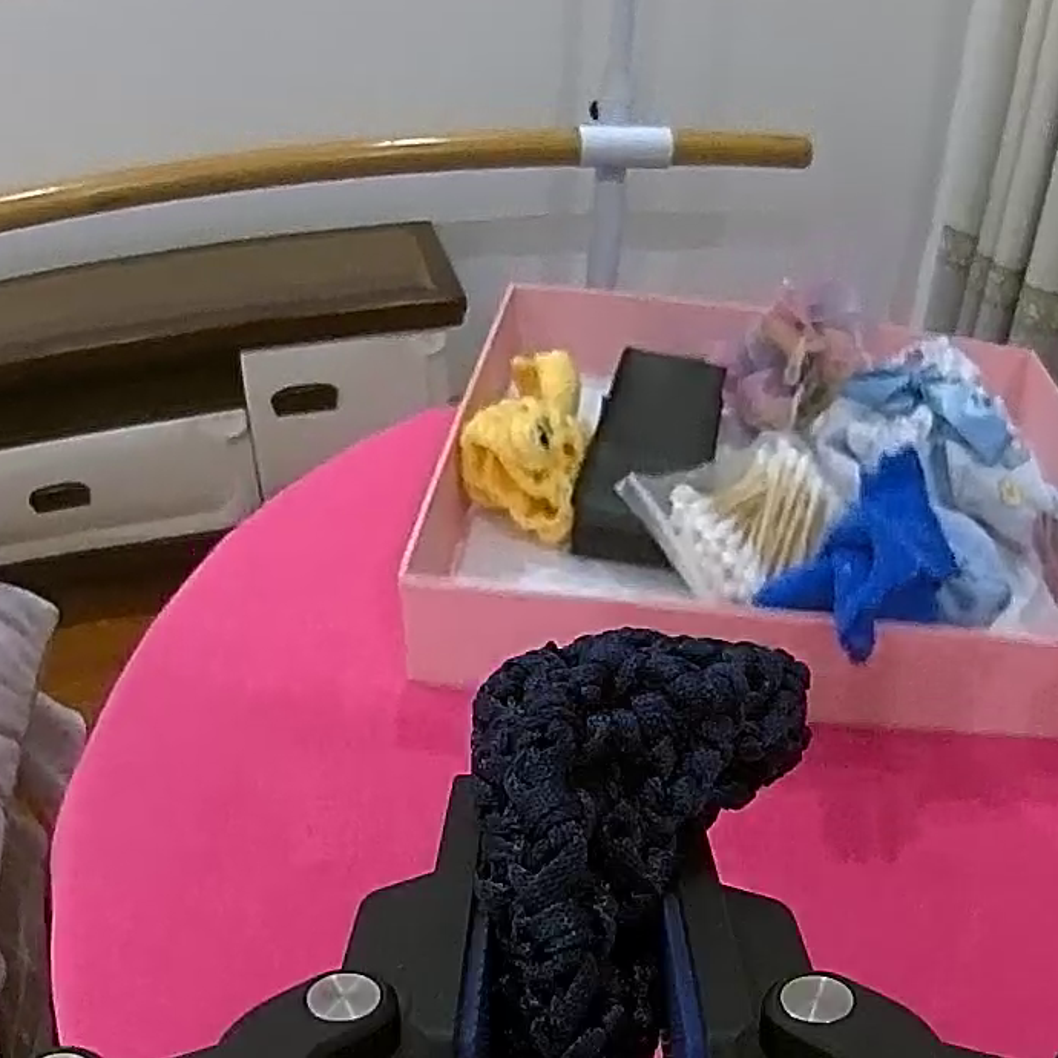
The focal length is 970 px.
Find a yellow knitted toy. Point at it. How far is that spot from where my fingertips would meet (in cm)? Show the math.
Where the fingertips would meet: pixel (560, 822), depth ~ 13.1 cm
Yellow knitted toy: pixel (525, 445), depth ~ 41.7 cm
Ahead = object depth - fingertip depth = 41.7 - 13.1 = 28.6 cm
Right of the fingertips ~ -1.6 cm
Down from the fingertips ~ -8.8 cm
Total distance = sqrt(ahead**2 + right**2 + down**2) = sqrt(28.6**2 + (-1.6)**2 + (-8.8)**2) = 30.0 cm
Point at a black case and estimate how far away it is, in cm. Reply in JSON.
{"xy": [660, 417], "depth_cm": 46.2}
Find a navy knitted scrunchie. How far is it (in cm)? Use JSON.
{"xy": [609, 749], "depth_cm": 10.6}
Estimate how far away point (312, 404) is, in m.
1.366
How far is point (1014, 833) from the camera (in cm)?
31.2
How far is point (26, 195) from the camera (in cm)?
104.6
